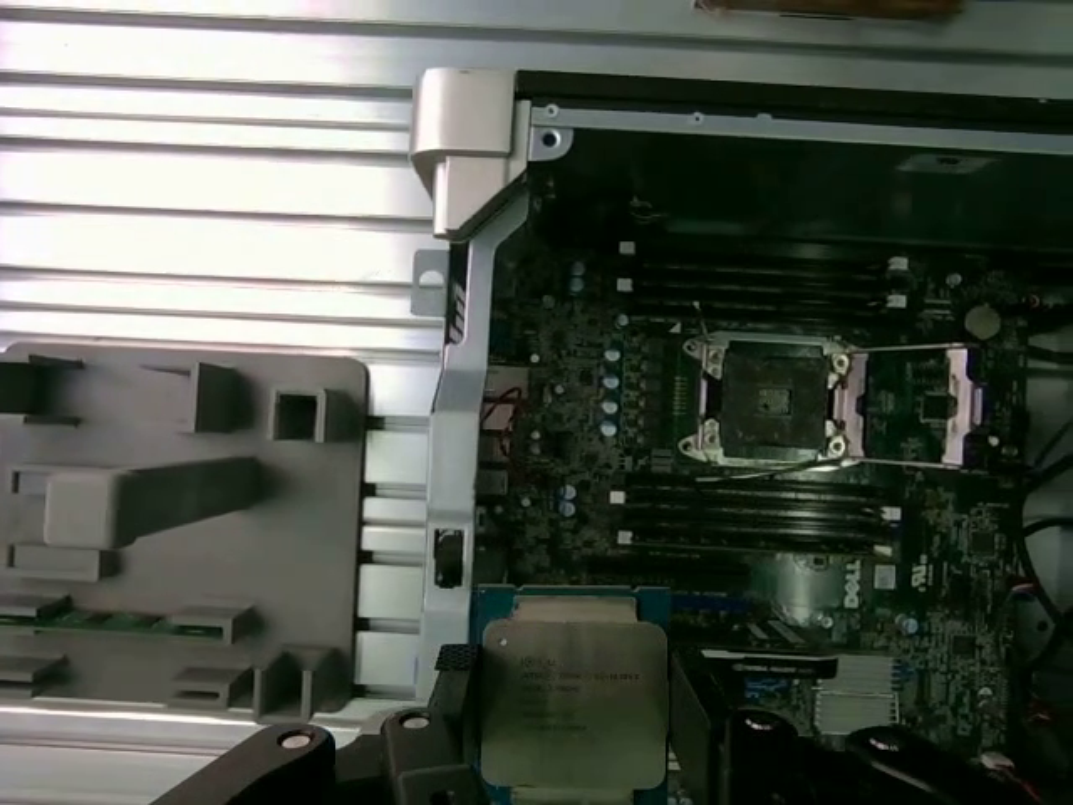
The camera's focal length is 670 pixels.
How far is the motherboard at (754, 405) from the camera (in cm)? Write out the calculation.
True span ≈ 21.6 cm
Edge pixels: (741, 649), (763, 245)
Apparent span = √((763 − 741)² + (649 − 245)²) = 405 px
Distance = focal length × true span / apparent span = 670 × 21.6 / 405 = 35.7 cm
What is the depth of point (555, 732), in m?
0.150
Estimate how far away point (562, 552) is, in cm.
37.2
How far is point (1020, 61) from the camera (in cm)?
40.0
